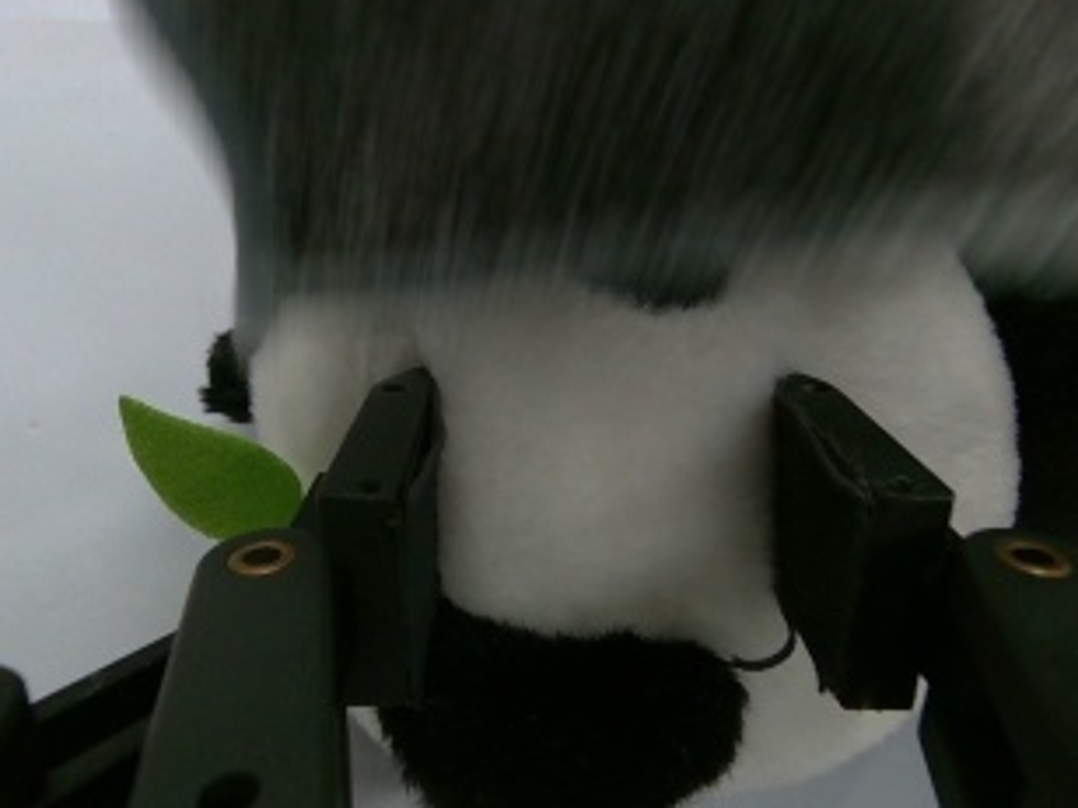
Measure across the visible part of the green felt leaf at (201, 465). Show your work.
Actual size ≈ 1.6 cm
Edge pixels: (176, 517), (219, 432)
Size in the image = √((219 - 176)² + (517 - 432)²) = 95 px
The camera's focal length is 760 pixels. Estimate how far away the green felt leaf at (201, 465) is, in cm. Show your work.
Distance from the camera = focal length · actual size / size in the image = 760 · 1.6 / 95 = 12.8 cm
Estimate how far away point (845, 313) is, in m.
0.091
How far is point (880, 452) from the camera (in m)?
0.073
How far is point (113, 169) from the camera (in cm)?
22.1
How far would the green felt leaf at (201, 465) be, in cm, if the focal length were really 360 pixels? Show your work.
Distance from the camera = focal length · actual size / size in the image = 360 · 1.6 / 95 = 6.1 cm
